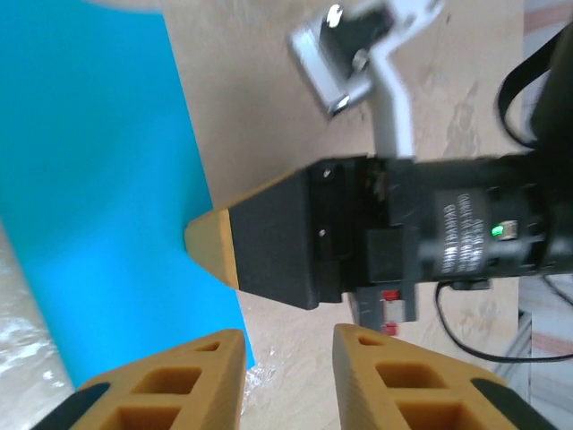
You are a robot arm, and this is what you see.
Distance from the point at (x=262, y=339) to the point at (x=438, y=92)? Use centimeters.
27.7 centimetres

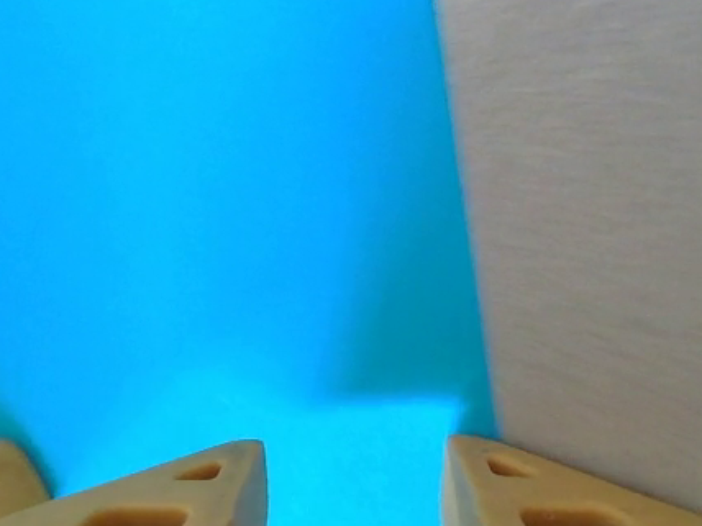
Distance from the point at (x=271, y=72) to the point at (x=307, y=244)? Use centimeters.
2.3 centimetres

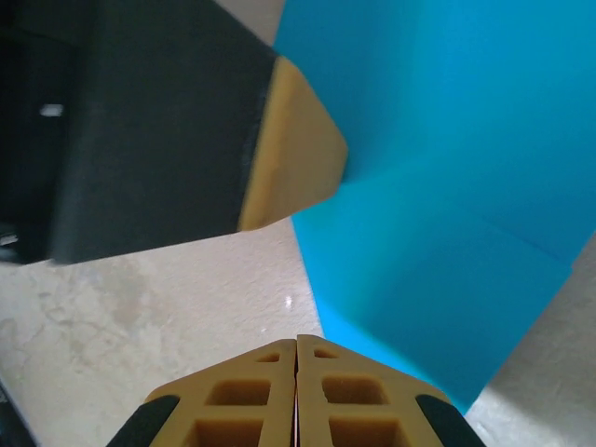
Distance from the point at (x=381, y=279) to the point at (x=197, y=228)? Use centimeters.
5.8 centimetres

